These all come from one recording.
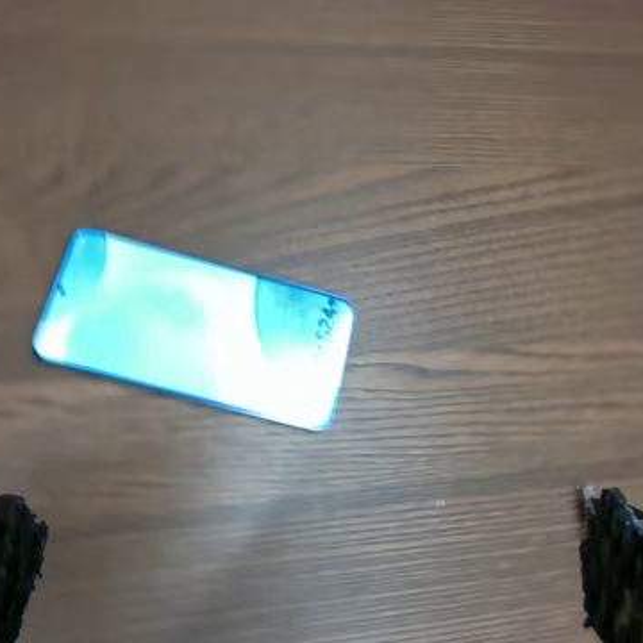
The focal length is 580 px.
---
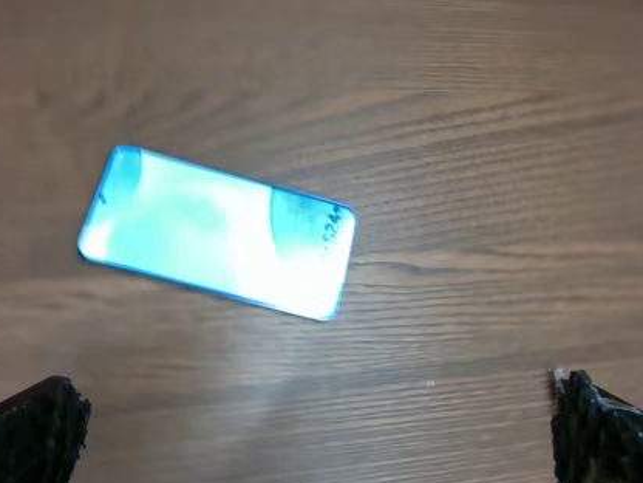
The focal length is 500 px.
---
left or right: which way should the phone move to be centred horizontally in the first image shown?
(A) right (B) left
A

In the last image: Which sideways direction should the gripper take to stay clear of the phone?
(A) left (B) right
B

